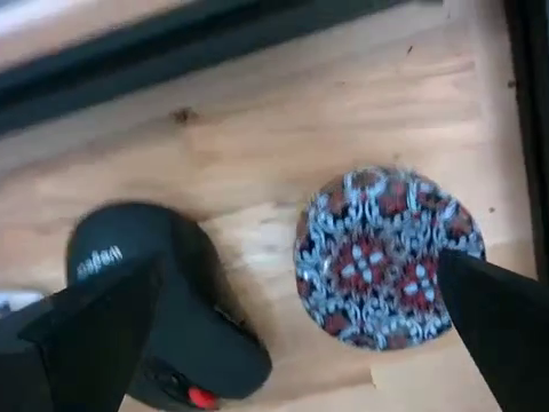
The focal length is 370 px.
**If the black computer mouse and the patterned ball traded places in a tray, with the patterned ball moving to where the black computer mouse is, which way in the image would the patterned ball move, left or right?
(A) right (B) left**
B

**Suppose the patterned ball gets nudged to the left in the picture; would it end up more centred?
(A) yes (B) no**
A

